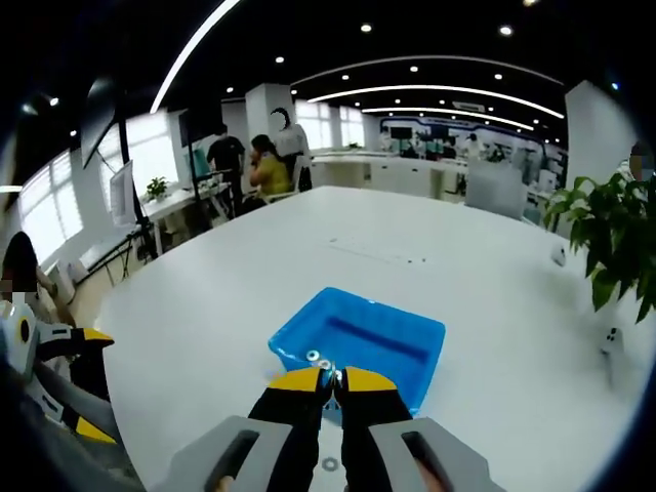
More than 230 cm between the camera and the spot at pixel (484,115)? Answer yes or no.
yes

More than 40 cm between the camera and the container near (369,343)? Answer yes or no.
no

More than 170 cm between the camera and the spot at pixel (285,96)? Answer yes or no.
yes

More than 40 cm between the camera and the spot at pixel (215,419)? Answer yes or no.
no

More than 20 cm between the camera and the spot at pixel (158,302)? Answer yes or no.
yes

